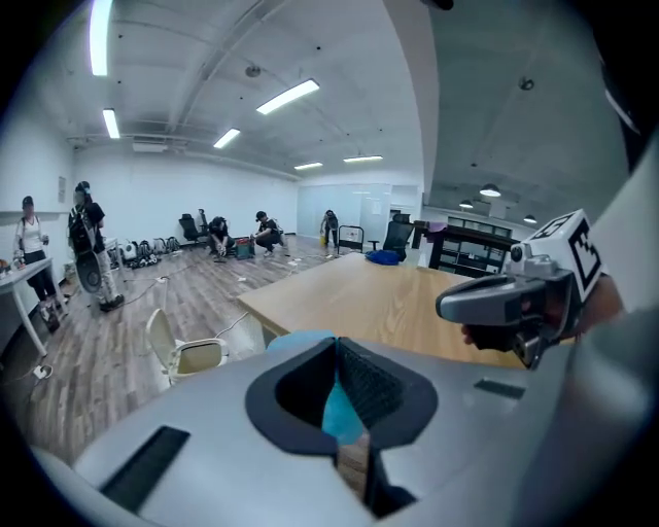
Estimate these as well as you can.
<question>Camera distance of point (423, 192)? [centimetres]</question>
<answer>Depth: 419.6 centimetres.</answer>
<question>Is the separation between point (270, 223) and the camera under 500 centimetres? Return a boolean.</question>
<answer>true</answer>
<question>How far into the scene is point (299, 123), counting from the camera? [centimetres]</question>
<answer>The depth is 329.3 centimetres.</answer>
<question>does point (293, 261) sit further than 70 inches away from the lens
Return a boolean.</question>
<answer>true</answer>
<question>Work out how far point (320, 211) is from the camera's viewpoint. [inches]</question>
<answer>Close to 238.7 inches.</answer>
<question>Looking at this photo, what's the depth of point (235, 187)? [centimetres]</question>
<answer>Maybe 441.0 centimetres.</answer>
